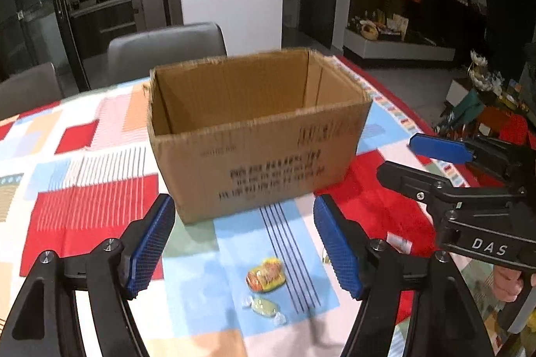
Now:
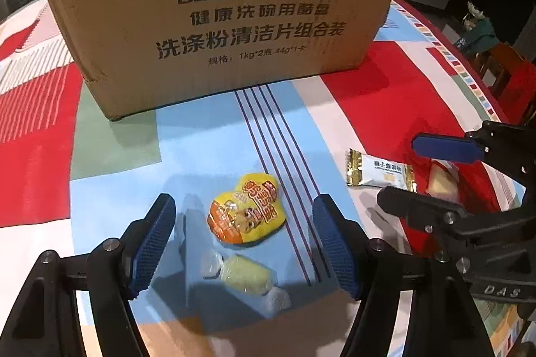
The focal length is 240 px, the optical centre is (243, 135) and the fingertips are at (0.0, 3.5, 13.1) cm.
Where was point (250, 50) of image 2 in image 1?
[268, 190]
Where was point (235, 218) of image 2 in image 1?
[259, 279]
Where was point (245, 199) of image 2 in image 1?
[264, 270]
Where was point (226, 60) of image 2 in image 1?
[255, 196]
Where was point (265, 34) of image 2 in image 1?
[276, 183]
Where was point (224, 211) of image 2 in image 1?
[254, 275]
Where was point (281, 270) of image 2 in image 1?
[282, 305]
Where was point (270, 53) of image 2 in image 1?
[280, 189]
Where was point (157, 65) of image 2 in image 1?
[218, 202]
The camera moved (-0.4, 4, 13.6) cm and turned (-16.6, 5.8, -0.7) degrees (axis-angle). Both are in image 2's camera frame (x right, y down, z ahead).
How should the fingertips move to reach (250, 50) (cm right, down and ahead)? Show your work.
Same point in image 1: (268, 190)
Lens distortion: too large to triangulate
Depth ~ 15.2 cm
Right of the camera ~ 0.4 cm
Down from the camera ~ -5.6 cm
From the fingertips = (right, down, depth) - fingertips = (0.4, -5.6, 15.2) - (0.0, 3.5, 13.1) = (0.4, -9.1, 2.1) cm
Would closing now pinch that exact spot? no
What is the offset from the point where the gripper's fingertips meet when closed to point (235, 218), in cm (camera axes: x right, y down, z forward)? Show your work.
Same point in image 1: (259, 279)
Lens distortion: too large to triangulate
Depth ~ 11.6 cm
Right of the camera ~ -0.4 cm
Down from the camera ~ 4.2 cm
From the fingertips = (right, down, depth) - fingertips = (-0.4, 4.2, 11.6) - (0.0, 3.5, 13.1) = (-0.4, 0.7, -1.5) cm
Would closing now pinch that exact spot? yes
